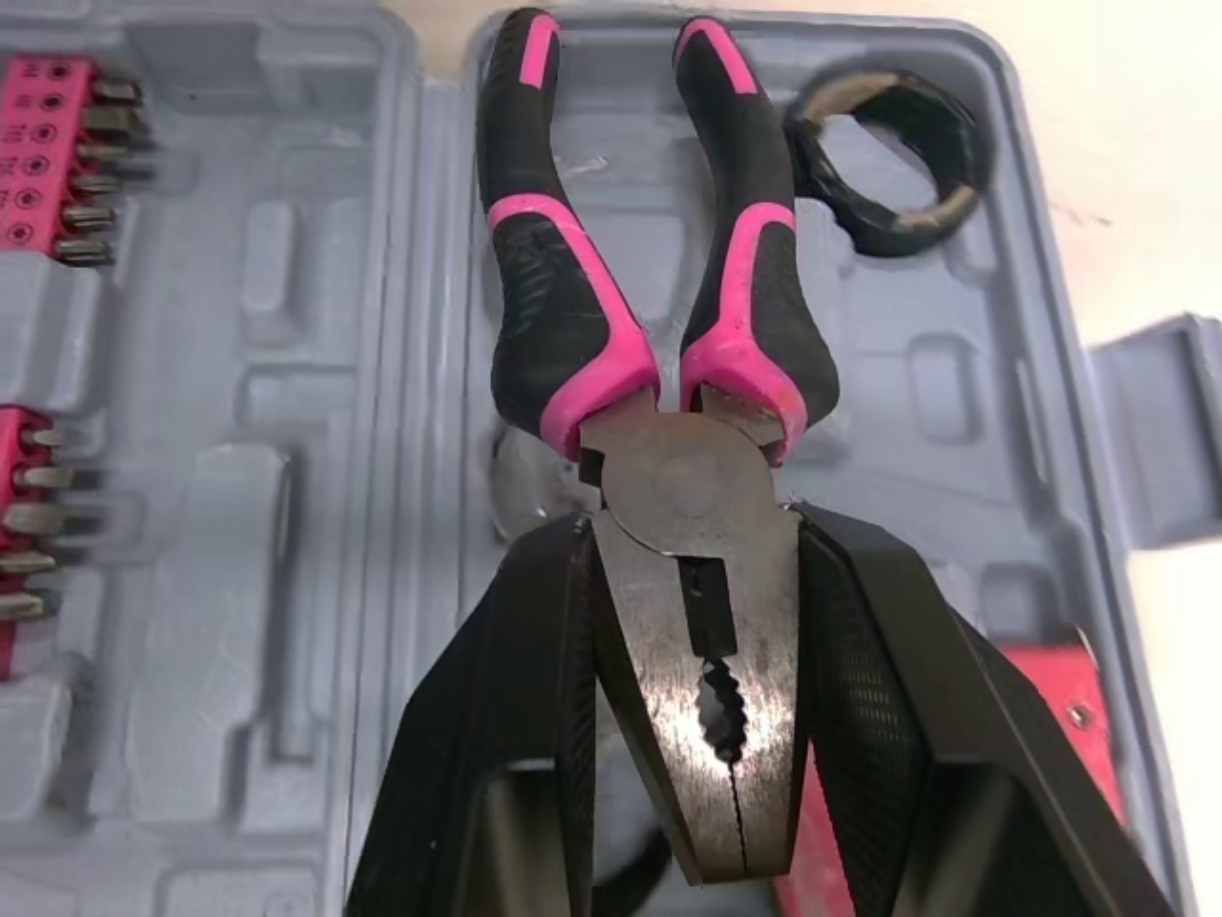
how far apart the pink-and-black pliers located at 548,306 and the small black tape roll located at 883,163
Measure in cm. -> roughly 10.4 cm
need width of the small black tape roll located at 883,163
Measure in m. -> roughly 0.045 m
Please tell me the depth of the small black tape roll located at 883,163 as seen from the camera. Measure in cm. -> roughly 16.8 cm
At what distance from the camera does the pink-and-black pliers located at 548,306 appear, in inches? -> roughly 4.1 in
